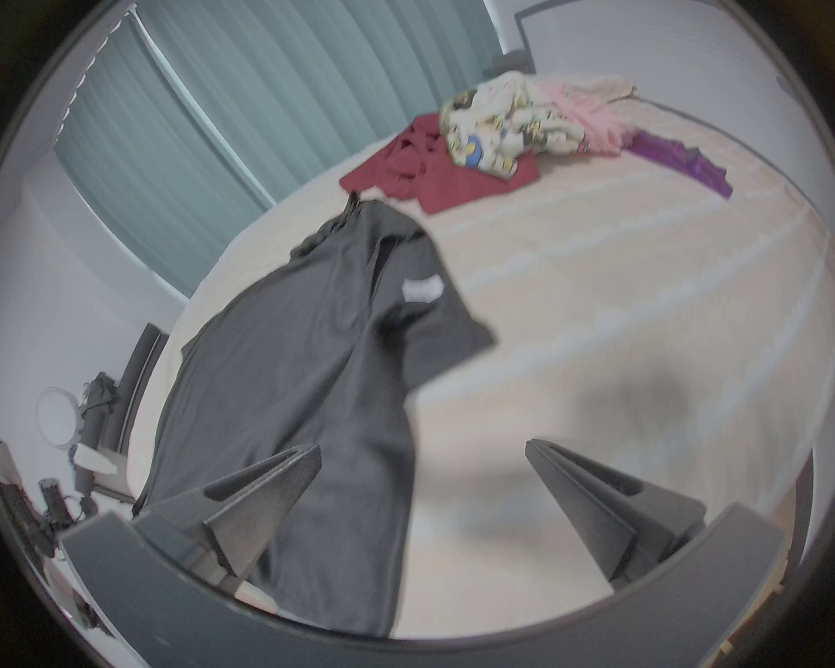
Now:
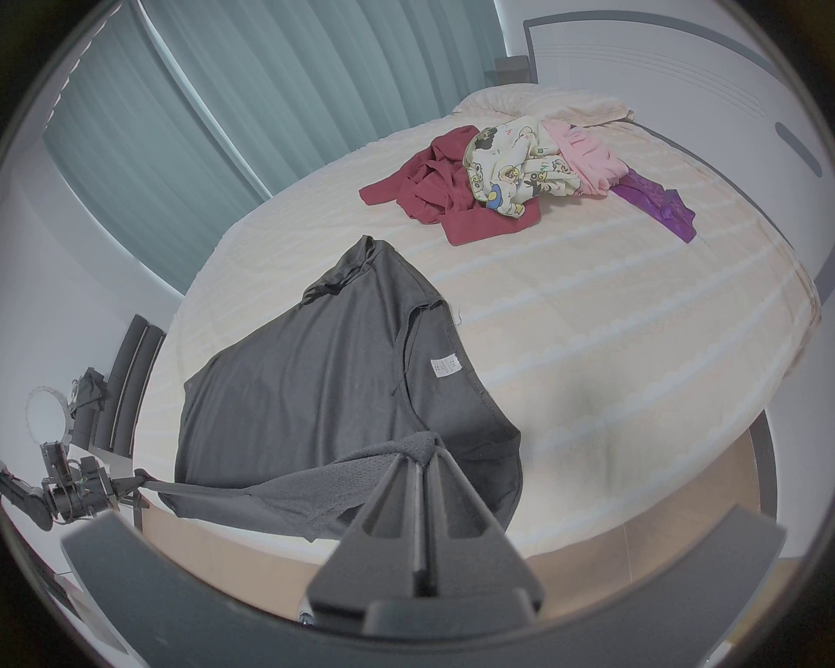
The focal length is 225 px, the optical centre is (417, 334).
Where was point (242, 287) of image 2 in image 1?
[228, 290]
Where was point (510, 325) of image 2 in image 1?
[497, 303]
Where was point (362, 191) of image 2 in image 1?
[342, 180]
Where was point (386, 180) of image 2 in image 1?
[364, 164]
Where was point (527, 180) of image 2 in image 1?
[515, 130]
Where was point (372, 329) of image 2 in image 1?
[319, 320]
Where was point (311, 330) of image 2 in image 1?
[264, 326]
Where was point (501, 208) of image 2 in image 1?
[483, 161]
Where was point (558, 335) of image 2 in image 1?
[574, 313]
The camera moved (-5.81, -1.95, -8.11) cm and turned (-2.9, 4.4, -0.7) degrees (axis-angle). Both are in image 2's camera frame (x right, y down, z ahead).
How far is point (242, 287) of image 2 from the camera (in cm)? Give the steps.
Same point in image 1: (228, 290)
Lens distortion: too large to triangulate
Estimated depth ≈ 52.5 cm
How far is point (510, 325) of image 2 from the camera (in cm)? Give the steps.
Same point in image 1: (497, 303)
Lens distortion: small
Without the rotation = (497, 303) rotated by (2.9, -4.4, 0.7) degrees = (479, 293)
Parallax in y = 293 - 325 = -32 px
Pixels from centre = 293 - 334 = -41 px
Depth = (focal length × move down - pixels from centre × move ahead) / parallax = (225 × (-1.95) - (-41) × (-8.11)) / (-32) = (-438.75 - 332.51) / (-32) = -771.26 / (-32) = 24.1 cm
